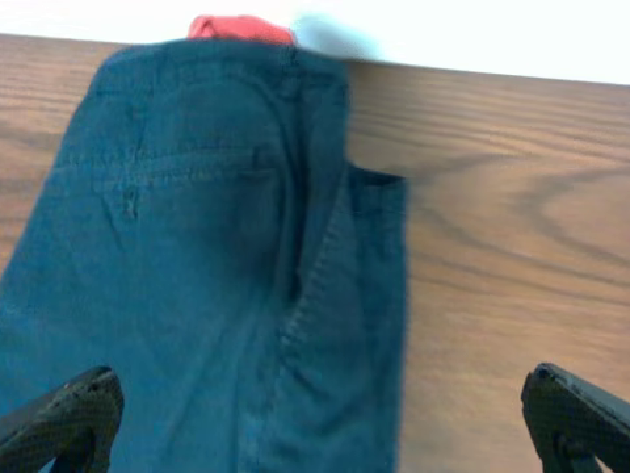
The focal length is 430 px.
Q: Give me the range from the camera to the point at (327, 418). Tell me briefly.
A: Somewhere near 8.5 inches.
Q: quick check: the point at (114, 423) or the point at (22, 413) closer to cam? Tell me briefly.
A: Going with the point at (22, 413).
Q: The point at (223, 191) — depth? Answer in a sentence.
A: The point at (223, 191) sits about 9.2 inches away.
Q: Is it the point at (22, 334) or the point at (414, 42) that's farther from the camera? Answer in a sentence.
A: The point at (414, 42) is the more distant one.
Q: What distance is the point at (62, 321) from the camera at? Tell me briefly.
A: About 8.7 inches.
